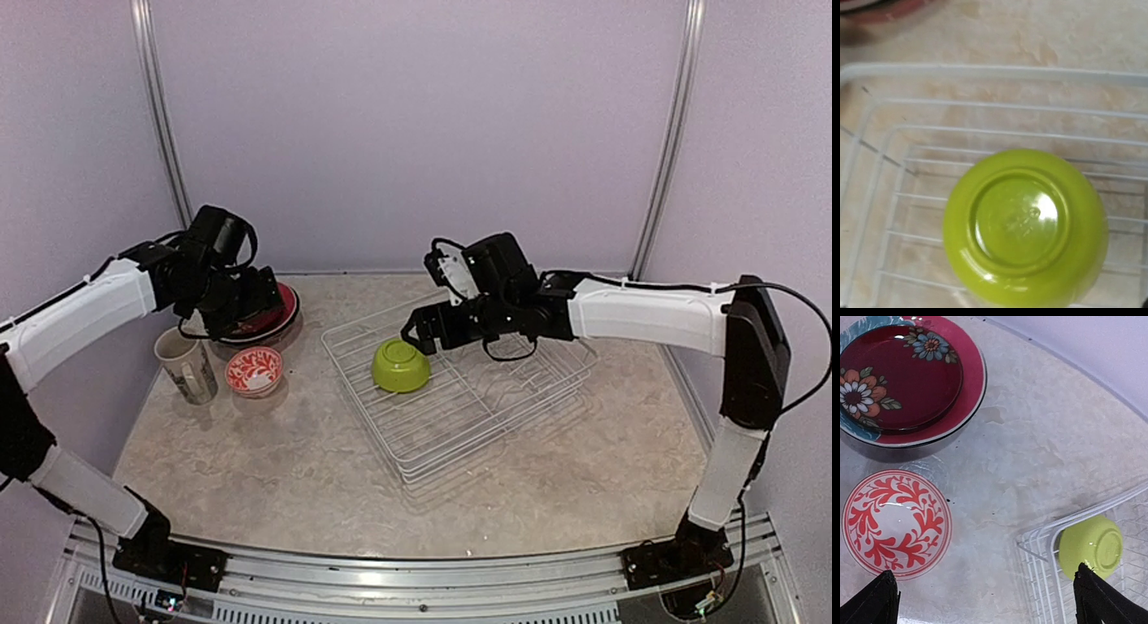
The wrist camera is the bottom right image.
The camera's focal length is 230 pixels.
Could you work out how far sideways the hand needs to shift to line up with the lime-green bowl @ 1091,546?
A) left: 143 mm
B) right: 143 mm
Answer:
B)
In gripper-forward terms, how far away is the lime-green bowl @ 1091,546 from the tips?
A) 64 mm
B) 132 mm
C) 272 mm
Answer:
B)
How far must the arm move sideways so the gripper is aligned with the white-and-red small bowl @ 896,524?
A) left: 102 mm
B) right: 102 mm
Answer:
A)
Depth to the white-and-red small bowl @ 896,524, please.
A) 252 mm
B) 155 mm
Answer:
A)
